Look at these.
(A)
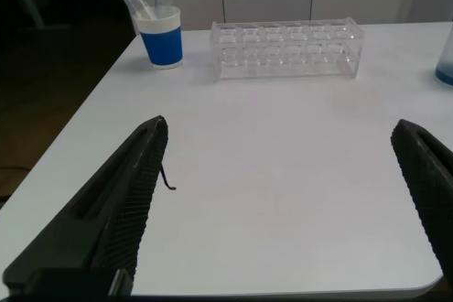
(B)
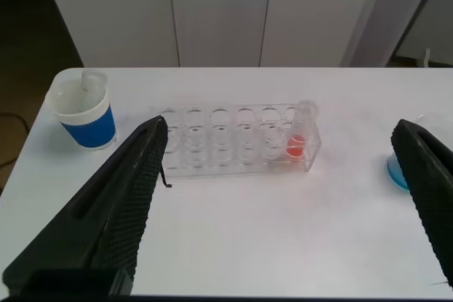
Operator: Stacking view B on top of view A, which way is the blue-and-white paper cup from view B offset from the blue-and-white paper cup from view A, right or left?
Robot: left
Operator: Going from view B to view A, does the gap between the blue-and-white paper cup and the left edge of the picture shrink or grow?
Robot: grow
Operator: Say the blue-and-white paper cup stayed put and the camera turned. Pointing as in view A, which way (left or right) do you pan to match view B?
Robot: right
